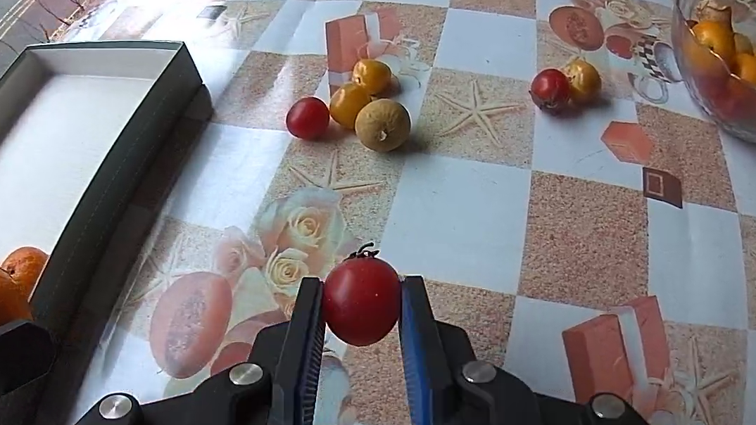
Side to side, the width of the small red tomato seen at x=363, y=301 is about 2.1 cm.
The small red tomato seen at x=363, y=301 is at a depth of 10.9 cm.
